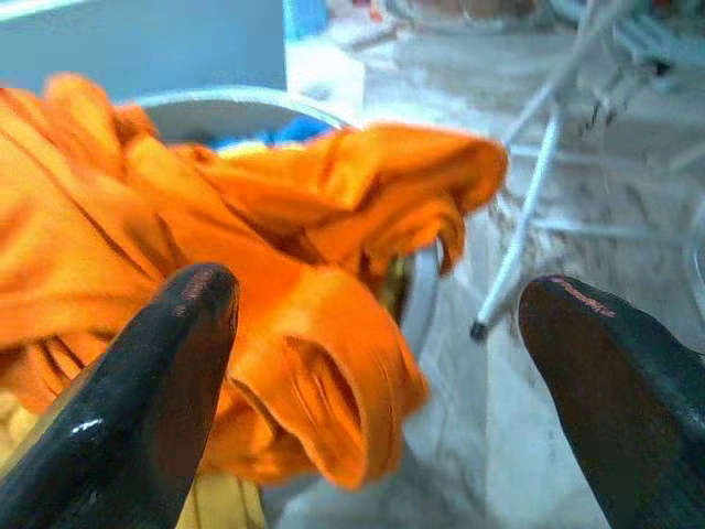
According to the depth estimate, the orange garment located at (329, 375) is 16 centimetres from the camera.
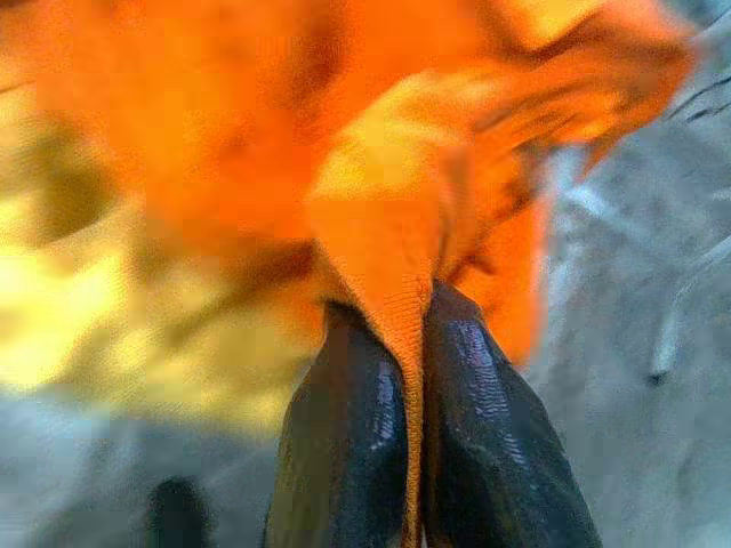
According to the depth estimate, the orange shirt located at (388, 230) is 8 centimetres from the camera.
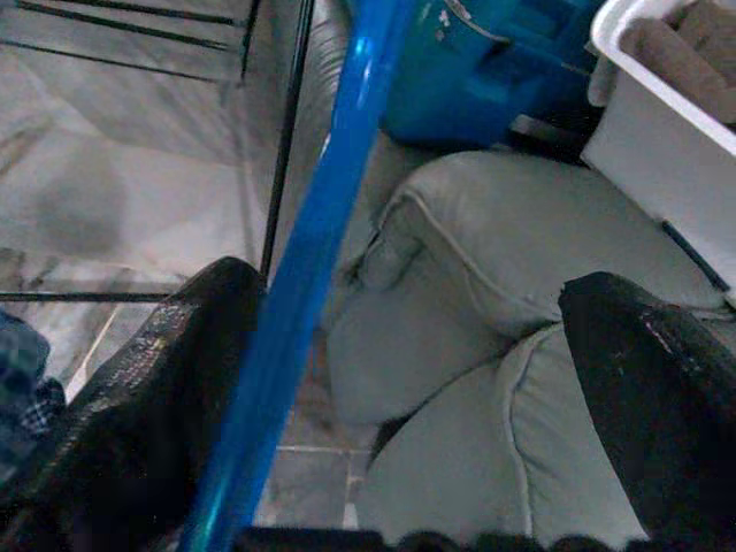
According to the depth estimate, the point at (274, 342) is 7 centimetres from the camera.
